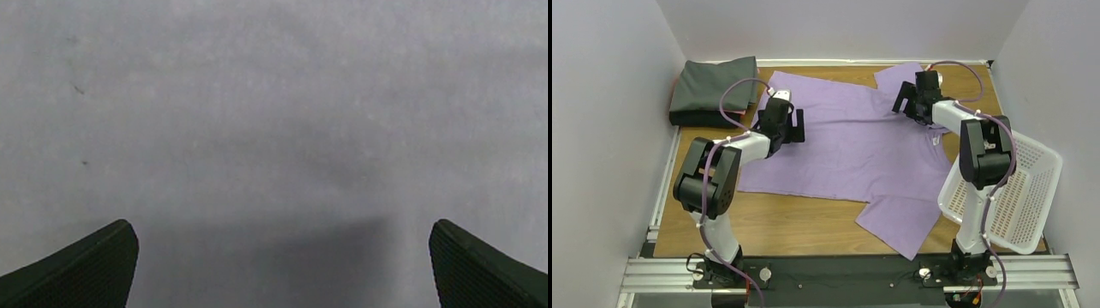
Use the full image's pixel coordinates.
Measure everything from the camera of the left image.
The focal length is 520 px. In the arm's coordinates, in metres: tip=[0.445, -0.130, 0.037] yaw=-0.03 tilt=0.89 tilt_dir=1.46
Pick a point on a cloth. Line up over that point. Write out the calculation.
Cloth: at (298, 81)
Where the gripper would land: (277, 226)
Gap right in the image ≈ 0.007 m
Gap up in the image ≈ 0.046 m
Image right, in the arm's axes = (cos(yaw), sin(yaw)) = (cos(-0.03), sin(-0.03)) = (1.000, -0.030)
Image up, in the arm's axes = (-sin(yaw), cos(yaw)) = (0.030, 1.000)
Move = gap right × image right + gap up × image up = 0.007 × (1.000, -0.030) + 0.046 × (0.030, 1.000) = (0.008, 0.046) m
Target = tip + move = (0.445, -0.130) + (0.008, 0.046) = (0.453, -0.084) m
Distance to move = √(0.008² + 0.046²) = 0.047 m
Lined up before the move (within 0.02 m)? 0.047 ≥ 0.02, so no
